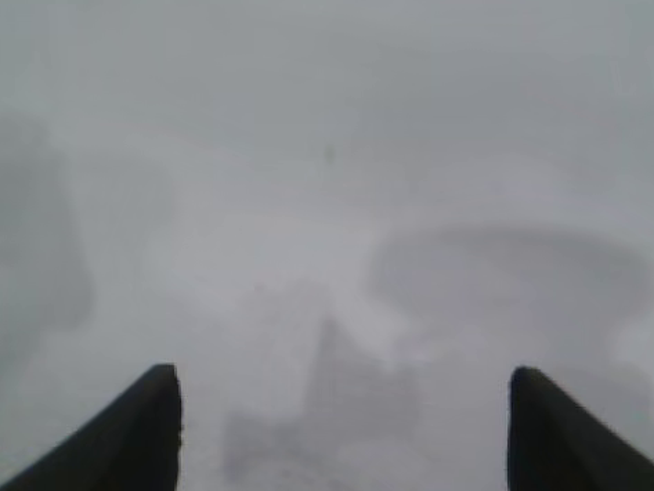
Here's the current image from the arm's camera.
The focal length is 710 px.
range to the surface at (385,329) (millimeters) ... 228
distance from camera to the surface at (499,401) (millimeters) ... 216
measured distance the surface at (206,208) to the surface at (499,401) (millimeters) ... 118
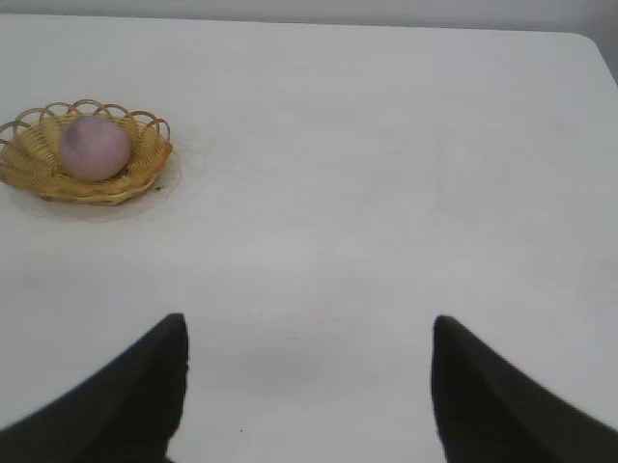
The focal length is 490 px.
range to the surface at (105,132) (millimeters) ... 467
distance from camera to the surface at (432,446) (millimeters) ... 320
measured distance the surface at (105,132) to the surface at (432,446) (millimeters) ... 383
